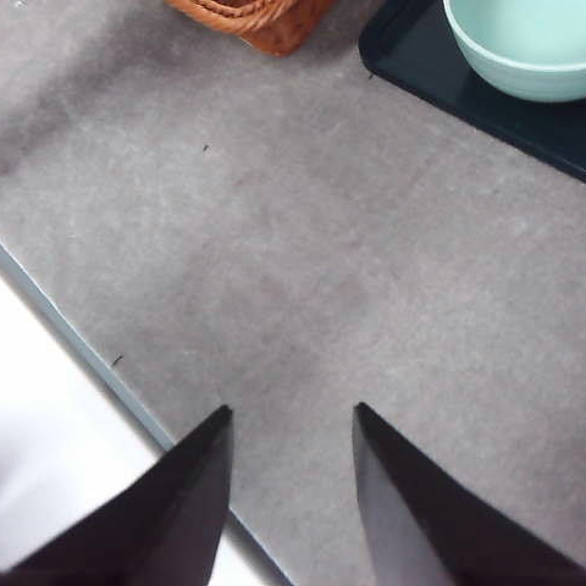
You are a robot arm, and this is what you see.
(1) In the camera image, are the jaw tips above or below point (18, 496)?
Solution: above
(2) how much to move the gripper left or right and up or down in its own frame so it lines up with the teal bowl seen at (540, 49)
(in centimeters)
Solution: 14.6 right, 8.7 up
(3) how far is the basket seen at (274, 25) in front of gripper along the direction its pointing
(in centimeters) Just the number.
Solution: 28.4
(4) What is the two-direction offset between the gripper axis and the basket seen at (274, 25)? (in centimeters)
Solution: 1.1 left, 10.3 up
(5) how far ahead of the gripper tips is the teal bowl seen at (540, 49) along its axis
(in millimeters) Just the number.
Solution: 251
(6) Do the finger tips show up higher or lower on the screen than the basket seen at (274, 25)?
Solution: lower
